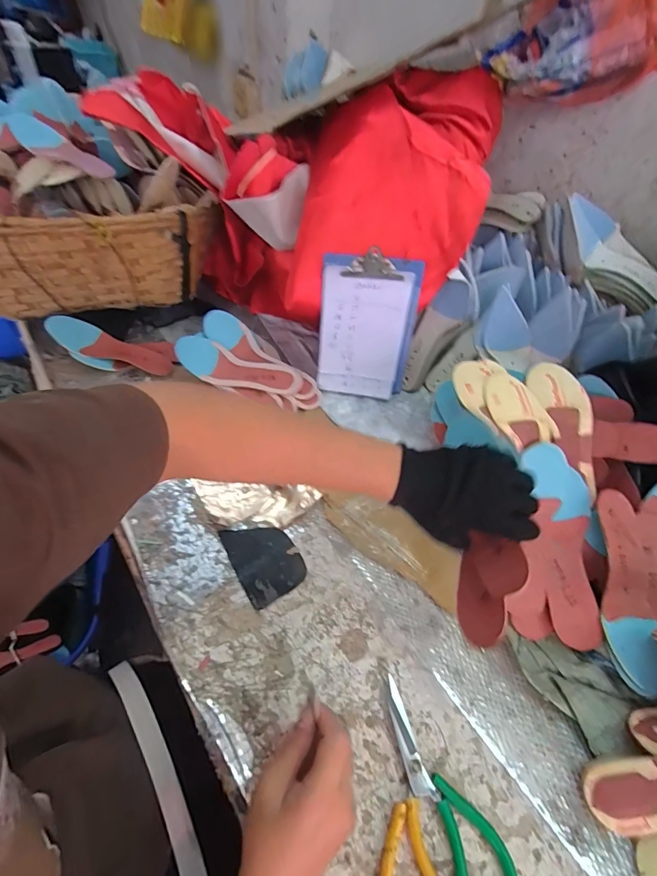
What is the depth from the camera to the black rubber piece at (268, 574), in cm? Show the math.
Opposite edges: (225, 529), (264, 608)
Real size across the view ≈ 11.1 cm
Apparent size = √((264 - 225)² + (608 - 529)²) = 88 px
Focal length ≈ 410 px
Distance from the camera = focal length × real size / apparent size = 410 × 11.1 / 88 = 51.7 cm
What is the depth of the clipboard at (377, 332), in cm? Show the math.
Opposite edges: (373, 248), (373, 399)
Real size across the view ≈ 24.1 cm
Apparent size = 399 - 248 = 151 px
Distance from the camera = focal length × real size / apparent size = 410 × 24.1 / 151 = 65.4 cm
